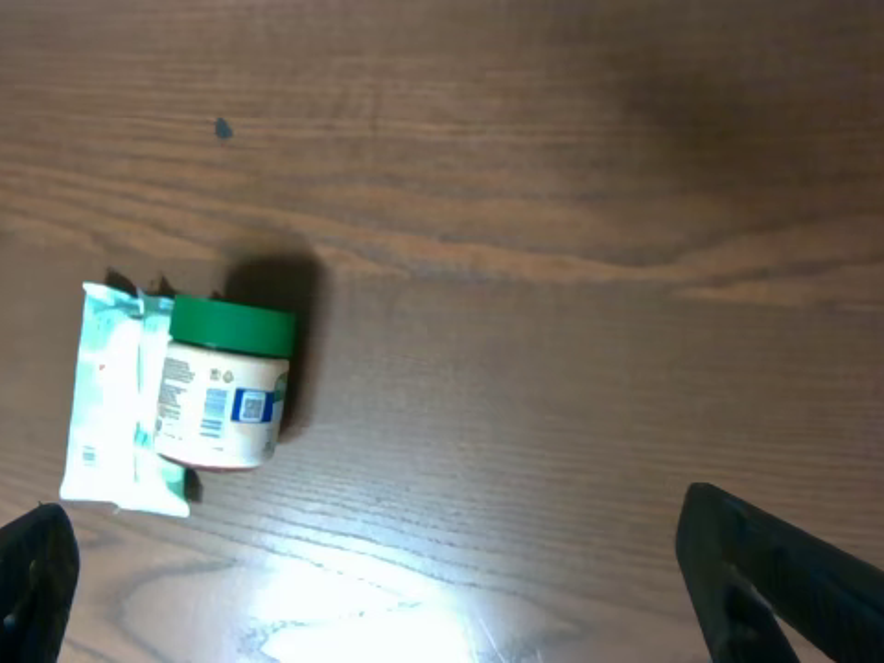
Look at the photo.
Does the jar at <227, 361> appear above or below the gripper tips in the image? above
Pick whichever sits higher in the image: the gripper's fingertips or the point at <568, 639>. the gripper's fingertips
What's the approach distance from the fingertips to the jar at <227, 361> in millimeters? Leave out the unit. 187
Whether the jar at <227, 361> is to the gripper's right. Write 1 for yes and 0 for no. 0
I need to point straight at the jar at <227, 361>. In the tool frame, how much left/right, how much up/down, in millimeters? left 67 / down 65
